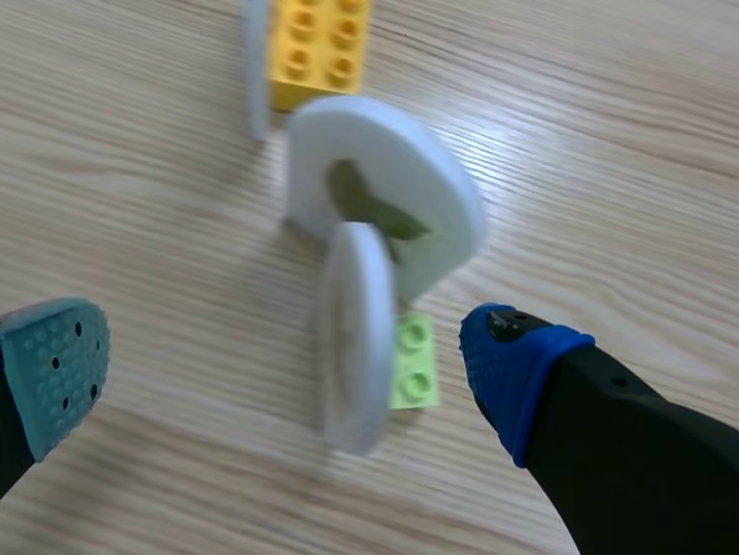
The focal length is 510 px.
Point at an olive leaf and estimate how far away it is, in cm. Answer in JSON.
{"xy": [354, 197], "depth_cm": 14.6}
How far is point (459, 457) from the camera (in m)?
0.190
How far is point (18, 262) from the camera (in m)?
0.192
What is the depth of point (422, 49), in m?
0.220
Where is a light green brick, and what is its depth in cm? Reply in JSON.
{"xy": [415, 365], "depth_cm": 17.9}
